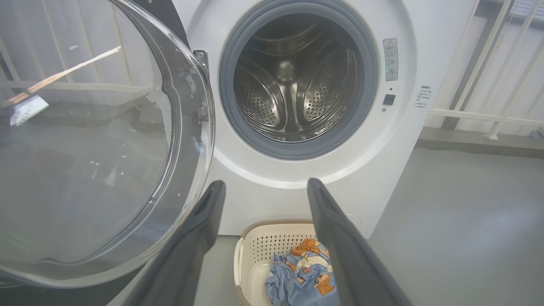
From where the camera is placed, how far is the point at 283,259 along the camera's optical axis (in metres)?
0.564

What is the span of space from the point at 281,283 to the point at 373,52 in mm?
534

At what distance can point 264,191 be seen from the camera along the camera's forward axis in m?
0.557

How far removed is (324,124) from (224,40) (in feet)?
0.966

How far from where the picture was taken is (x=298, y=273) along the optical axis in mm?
502

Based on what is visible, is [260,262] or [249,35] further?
[260,262]

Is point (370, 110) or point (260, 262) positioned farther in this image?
point (260, 262)

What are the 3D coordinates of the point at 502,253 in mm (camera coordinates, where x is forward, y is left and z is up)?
(653, -769, -353)

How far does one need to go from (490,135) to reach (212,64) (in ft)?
6.080

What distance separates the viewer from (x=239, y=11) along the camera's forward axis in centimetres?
36.3

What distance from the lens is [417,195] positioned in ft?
2.952

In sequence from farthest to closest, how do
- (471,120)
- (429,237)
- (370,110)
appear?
(471,120) → (429,237) → (370,110)

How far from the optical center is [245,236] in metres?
0.505

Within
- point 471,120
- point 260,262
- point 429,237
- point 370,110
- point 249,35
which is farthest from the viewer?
point 471,120

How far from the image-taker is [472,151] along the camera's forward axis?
1300 mm

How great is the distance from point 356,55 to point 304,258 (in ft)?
1.569

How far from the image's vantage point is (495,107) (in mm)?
1258

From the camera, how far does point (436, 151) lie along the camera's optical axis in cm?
127.7

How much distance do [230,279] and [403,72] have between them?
0.641 m

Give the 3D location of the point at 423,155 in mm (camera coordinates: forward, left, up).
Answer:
(1224, -895, -51)

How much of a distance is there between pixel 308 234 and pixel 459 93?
1.411 meters

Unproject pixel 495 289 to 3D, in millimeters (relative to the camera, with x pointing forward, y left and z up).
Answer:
(549, -637, -403)

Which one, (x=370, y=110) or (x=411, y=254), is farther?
(x=411, y=254)
